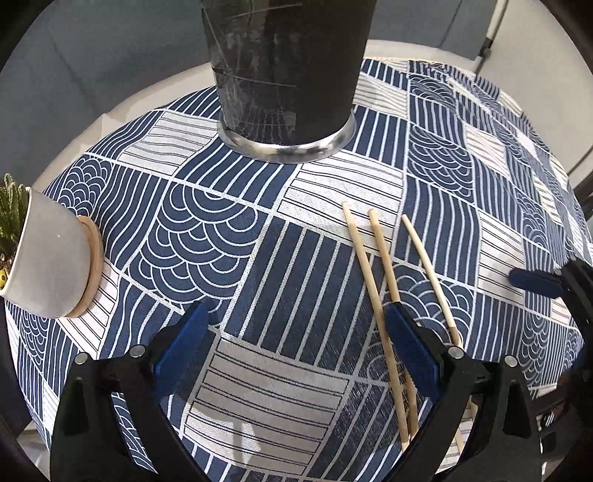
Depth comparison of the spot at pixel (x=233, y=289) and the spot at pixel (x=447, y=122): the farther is the spot at pixel (x=447, y=122).
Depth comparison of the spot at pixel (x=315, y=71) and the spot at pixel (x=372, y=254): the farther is the spot at pixel (x=372, y=254).
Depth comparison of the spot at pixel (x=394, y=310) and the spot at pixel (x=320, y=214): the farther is the spot at pixel (x=320, y=214).
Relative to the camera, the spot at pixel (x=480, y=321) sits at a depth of 4 inches.
